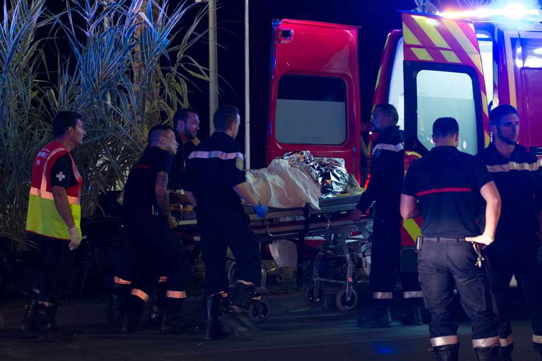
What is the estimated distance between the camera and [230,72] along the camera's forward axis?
4784cm

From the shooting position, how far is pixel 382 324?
42.0 ft

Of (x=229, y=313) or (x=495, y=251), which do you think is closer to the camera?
(x=495, y=251)

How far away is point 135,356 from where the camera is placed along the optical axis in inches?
418

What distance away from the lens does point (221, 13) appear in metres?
44.9

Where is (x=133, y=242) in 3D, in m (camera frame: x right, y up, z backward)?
(-1.21, -0.55, -12.57)

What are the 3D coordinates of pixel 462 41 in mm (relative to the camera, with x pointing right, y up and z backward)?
(1739, 1265, -12927)

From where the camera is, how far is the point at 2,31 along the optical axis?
1603cm

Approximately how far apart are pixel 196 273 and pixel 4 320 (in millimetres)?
3915

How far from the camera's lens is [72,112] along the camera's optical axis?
39.1 feet

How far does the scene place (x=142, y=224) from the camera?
12.3m

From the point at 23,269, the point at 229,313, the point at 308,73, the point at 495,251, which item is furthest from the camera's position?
the point at 308,73

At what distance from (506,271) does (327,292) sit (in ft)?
19.9

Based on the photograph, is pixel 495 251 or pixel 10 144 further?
pixel 10 144

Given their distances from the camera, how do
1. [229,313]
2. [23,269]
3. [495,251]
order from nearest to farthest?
1. [495,251]
2. [229,313]
3. [23,269]

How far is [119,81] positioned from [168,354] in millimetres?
6177

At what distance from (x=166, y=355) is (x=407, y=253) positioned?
2806 millimetres

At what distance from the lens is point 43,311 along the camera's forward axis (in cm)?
1155

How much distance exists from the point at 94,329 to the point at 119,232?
7.57 ft

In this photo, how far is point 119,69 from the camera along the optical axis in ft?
53.1

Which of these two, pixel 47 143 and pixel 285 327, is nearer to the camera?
pixel 285 327

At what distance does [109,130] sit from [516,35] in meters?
4.89

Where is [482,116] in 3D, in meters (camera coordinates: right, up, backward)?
(1.91, 0.58, -12.86)
